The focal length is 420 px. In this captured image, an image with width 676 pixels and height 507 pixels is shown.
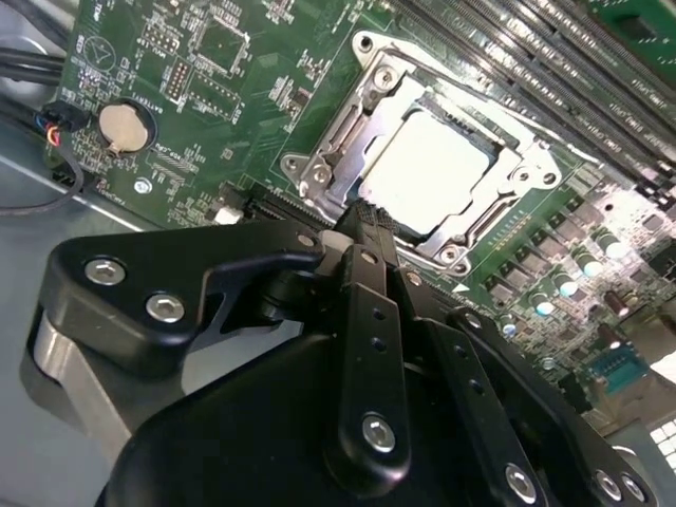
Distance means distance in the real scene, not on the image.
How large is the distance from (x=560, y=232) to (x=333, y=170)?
102mm

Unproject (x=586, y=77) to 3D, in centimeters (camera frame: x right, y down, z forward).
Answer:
(9.2, -6.4, 15.3)

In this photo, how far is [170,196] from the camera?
0.630 feet

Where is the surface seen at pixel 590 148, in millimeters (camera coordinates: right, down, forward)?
(102, -42, 167)

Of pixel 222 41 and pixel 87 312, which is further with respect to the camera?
pixel 222 41

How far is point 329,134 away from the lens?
16.7cm

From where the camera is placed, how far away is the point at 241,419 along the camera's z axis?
0.062 m

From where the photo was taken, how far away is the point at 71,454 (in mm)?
266

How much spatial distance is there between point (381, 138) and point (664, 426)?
0.191m

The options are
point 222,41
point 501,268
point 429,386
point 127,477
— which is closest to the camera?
point 127,477

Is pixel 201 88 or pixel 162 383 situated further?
pixel 201 88

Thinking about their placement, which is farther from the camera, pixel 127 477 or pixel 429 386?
pixel 429 386

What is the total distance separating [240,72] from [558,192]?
0.140 meters

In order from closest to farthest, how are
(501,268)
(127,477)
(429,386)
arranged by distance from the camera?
1. (127,477)
2. (429,386)
3. (501,268)

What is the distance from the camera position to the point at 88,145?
181 millimetres

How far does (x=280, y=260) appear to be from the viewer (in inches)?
3.92

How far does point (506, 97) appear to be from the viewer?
0.521ft

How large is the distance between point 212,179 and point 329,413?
0.143 m

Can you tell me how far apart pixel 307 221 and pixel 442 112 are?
74 millimetres

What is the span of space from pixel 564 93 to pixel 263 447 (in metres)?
0.161

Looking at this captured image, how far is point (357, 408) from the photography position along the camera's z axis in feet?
0.213

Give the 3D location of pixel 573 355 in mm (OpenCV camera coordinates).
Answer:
(130, 57, 227)

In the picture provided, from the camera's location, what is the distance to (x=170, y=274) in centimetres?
7.7
